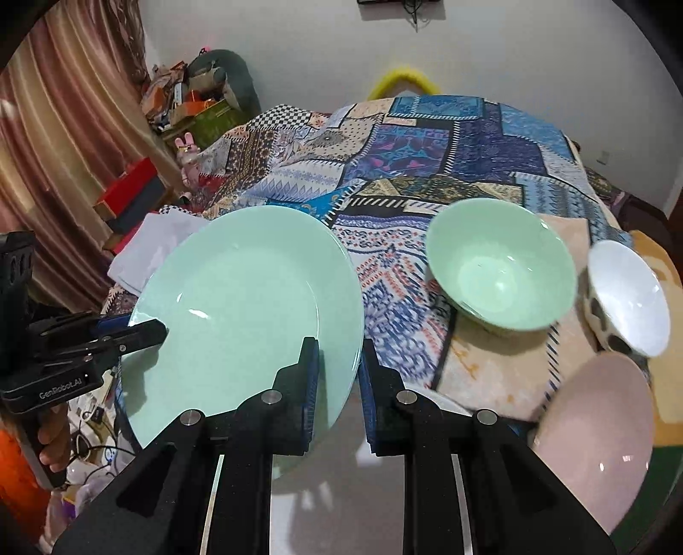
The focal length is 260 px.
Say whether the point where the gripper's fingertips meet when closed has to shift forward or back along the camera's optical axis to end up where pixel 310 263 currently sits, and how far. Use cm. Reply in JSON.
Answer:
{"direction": "forward", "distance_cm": 2.1}

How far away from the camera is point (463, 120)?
49.8 cm

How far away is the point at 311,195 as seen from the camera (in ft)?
1.68

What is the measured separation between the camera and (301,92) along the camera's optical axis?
1254 mm

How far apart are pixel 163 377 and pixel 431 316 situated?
212mm

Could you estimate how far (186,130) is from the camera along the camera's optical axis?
1.13 m

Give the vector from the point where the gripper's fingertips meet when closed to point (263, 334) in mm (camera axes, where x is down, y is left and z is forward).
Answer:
(-8, 41, 13)

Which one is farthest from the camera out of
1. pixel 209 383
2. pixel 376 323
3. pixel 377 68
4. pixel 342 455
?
pixel 377 68

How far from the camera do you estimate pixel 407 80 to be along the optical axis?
1.02 meters

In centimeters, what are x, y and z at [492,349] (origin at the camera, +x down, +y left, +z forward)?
(5.3, -12.7, 17.9)

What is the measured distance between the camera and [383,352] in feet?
0.66

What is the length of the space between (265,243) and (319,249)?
0.140 ft

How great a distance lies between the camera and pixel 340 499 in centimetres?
14.5

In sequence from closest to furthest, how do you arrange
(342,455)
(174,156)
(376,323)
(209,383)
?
1. (209,383)
2. (342,455)
3. (376,323)
4. (174,156)

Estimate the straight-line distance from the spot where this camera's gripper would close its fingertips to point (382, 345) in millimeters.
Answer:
85

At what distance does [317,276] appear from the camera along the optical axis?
0.14 metres

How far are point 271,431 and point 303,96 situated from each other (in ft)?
5.50

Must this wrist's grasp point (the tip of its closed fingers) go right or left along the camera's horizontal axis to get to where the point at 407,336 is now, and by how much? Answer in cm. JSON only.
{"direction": "right", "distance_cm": 5.7}

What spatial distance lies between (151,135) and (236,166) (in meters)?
0.96

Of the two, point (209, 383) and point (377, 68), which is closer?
point (209, 383)

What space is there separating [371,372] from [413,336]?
11.9cm

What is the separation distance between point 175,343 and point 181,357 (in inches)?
0.50

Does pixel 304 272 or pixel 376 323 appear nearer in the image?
pixel 304 272

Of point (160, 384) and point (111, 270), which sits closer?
point (160, 384)

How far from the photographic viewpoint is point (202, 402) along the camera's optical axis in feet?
0.43

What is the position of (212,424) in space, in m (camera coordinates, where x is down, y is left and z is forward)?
(0.044, 0.038, 0.068)

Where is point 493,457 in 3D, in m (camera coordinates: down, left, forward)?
(0.045, -0.041, 0.048)
